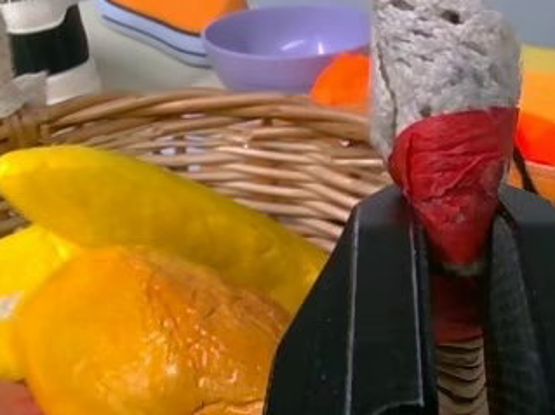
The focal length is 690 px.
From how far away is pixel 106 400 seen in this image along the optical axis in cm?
15.2

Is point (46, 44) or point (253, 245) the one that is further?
point (46, 44)

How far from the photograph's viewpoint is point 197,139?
0.26 meters

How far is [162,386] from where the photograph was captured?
149 millimetres

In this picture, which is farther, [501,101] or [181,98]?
[181,98]

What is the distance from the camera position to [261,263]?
0.681ft

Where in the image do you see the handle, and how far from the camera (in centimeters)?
(430, 58), 8.0 centimeters

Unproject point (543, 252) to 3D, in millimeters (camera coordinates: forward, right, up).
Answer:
(71, 29, -5)

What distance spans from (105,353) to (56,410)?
1.7 cm

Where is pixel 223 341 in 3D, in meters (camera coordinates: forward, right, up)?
(0.154, -0.011, -0.029)

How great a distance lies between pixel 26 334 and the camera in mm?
172

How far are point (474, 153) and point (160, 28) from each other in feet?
1.84

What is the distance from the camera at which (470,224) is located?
8.0cm

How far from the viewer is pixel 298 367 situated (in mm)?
65

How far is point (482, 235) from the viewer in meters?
0.08

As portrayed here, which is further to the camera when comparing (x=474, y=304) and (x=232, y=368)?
(x=232, y=368)

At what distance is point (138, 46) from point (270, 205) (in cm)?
43.6

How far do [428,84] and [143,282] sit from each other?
108mm
